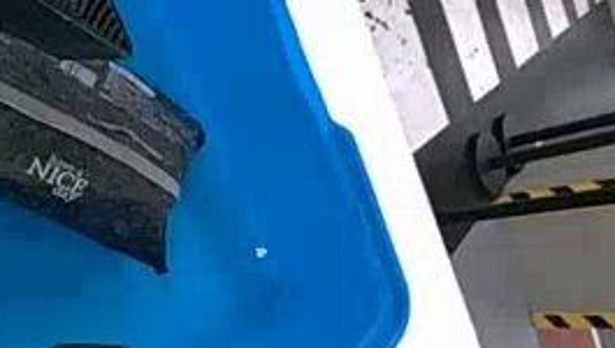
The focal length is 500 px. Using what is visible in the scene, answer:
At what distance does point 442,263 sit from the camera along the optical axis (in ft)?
1.51

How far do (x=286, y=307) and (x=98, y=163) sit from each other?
14.9 cm

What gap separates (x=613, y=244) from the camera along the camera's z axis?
210.7 centimetres

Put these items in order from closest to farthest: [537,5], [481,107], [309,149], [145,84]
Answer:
1. [145,84]
2. [309,149]
3. [481,107]
4. [537,5]

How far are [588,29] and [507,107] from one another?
8.082 feet

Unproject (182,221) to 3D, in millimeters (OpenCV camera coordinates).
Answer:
(-68, 26, 273)

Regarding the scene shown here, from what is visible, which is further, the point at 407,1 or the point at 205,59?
the point at 407,1

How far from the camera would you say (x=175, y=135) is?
23.5 cm

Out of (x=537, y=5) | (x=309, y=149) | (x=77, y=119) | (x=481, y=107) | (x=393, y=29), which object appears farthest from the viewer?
(x=537, y=5)

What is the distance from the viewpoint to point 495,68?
2702 mm

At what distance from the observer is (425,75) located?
2114 mm

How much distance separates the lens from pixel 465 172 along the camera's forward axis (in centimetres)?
224.4

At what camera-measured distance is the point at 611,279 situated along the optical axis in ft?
7.08

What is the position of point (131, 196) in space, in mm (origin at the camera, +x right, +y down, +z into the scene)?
(-73, 9, 208)

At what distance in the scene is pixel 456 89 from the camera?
7.579 ft

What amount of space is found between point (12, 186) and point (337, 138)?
0.15 metres

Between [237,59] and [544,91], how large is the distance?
3419 mm

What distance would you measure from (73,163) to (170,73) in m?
0.10

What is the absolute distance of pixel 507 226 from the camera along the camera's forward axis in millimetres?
2363

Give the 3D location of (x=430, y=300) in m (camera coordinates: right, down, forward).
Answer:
(0.108, 0.112, 0.434)

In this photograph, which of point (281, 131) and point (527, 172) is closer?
point (281, 131)

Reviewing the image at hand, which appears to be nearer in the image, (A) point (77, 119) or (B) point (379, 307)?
(A) point (77, 119)

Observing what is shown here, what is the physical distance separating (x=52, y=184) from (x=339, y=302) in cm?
16.6
